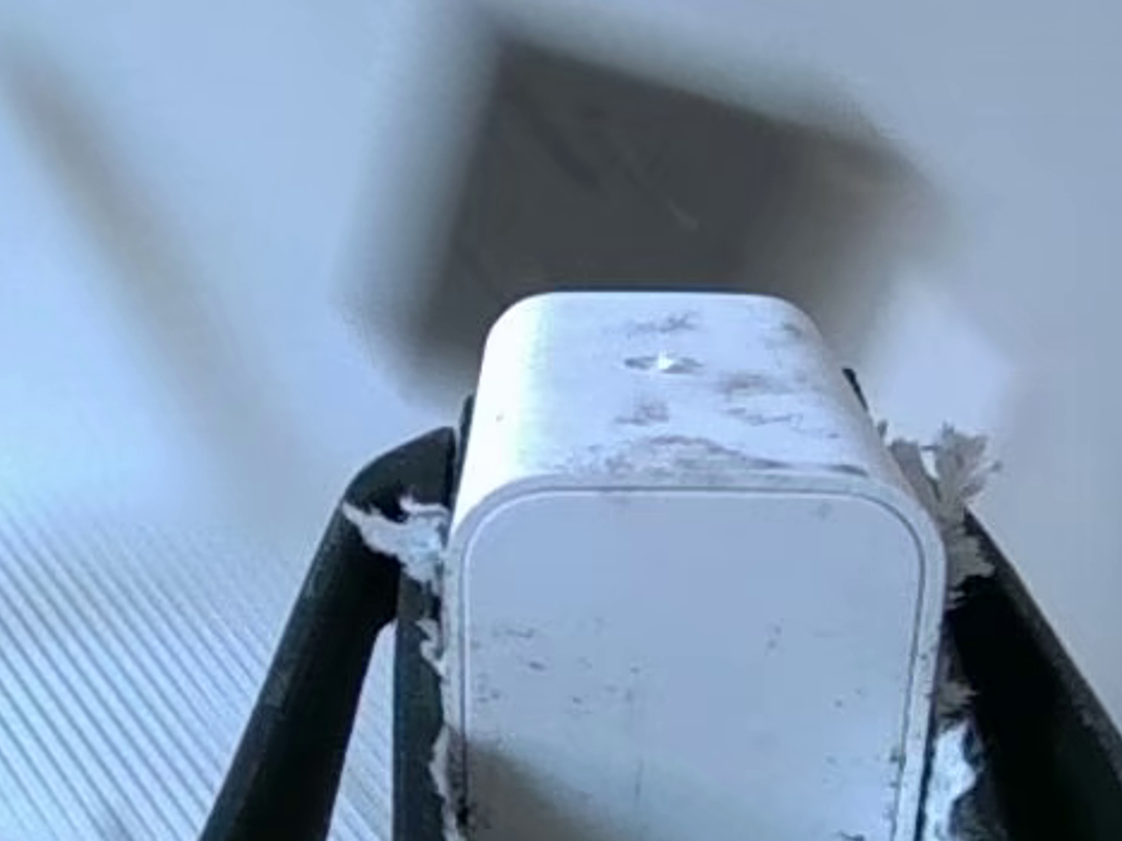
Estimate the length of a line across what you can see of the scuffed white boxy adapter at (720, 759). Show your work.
Physical size ≈ 3.1 cm
Edges: (455, 756), (923, 763)
Apparent size = √((923 − 455)² + (763 − 756)²) = 468 px
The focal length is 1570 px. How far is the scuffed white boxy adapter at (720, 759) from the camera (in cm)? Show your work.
Distance = focal length × physical size / apparent size = 1570 × 3.1 / 468 = 10.4 cm
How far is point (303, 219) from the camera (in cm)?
35.6
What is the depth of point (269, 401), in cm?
38.8
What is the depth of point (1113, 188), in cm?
32.9
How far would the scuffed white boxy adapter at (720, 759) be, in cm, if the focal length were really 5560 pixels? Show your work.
Distance = focal length × physical size / apparent size = 5560 × 3.1 / 468 = 36.8 cm
